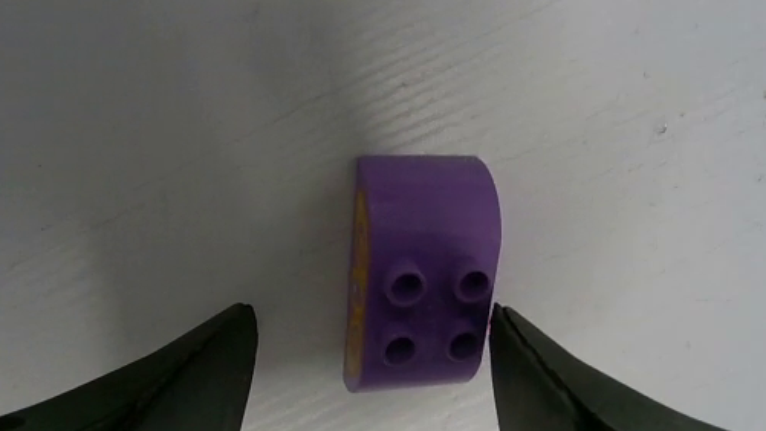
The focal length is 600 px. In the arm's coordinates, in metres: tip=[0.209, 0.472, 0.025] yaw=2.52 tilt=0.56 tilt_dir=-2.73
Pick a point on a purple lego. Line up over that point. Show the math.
Purple lego: pixel (428, 216)
Going straight down, the gripper lands at: (371, 318)
Gap right in the image ~ 0.010 m
Gap up in the image ~ 0.031 m
Image right, in the arm's axes = (cos(yaw), sin(yaw)) = (cos(2.52), sin(2.52)) = (-0.813, 0.582)
Image up, in the arm's axes = (-sin(yaw), cos(yaw)) = (-0.582, -0.813)
Move = gap right * image right + gap up * image up = 0.010 * (-0.813, 0.582) + 0.031 * (-0.582, -0.813) = (-0.026, -0.019) m
Goal = tip + move = (0.209, 0.472) + (-0.026, -0.019) = (0.183, 0.453) m
Length of the move = sqrt((-0.026)**2 + (-0.019)**2) = 0.032 m
Already lined up (within 0.02 m)? 0.032 >= 0.02, so no
